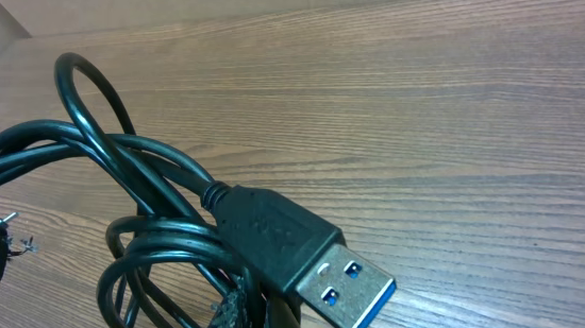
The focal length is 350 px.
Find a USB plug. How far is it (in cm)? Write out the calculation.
Location: (288, 244)
Edges: (270, 290), (316, 214)
Size in pixels = sqrt((316 - 270)**2 + (290 - 214)**2) = 89 px
Physical size ~ 2.2 cm
Depth = focal length * physical size / size in pixels = 350 * 2.2 / 89 = 8.7 cm
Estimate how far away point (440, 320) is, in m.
0.25
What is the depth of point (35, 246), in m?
0.41
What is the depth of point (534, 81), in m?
0.33
